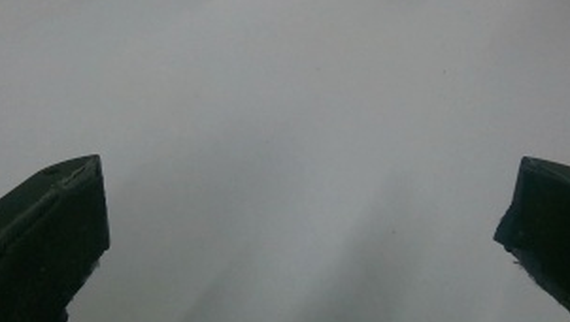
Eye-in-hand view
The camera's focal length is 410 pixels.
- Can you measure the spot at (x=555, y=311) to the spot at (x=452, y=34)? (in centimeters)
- 14.6 centimeters
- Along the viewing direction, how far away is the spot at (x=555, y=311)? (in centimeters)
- 14.3 centimeters
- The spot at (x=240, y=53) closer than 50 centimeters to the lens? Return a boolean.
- true
